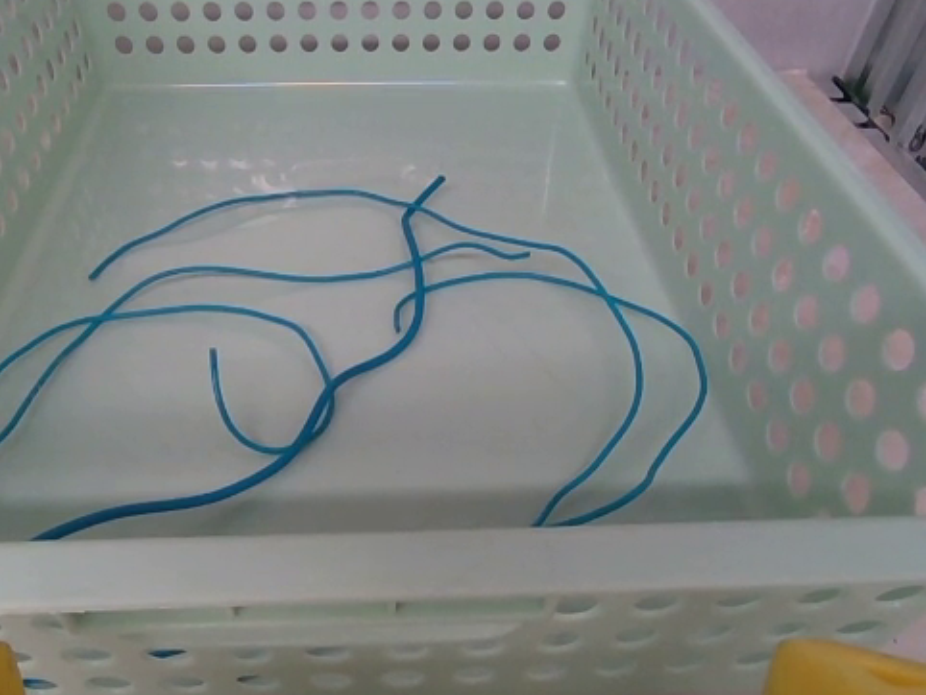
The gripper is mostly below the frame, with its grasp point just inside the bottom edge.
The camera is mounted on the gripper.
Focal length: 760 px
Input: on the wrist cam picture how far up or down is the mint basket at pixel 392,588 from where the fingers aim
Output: 0.4 cm up.
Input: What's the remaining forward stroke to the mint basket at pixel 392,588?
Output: Approx. 1.2 cm.
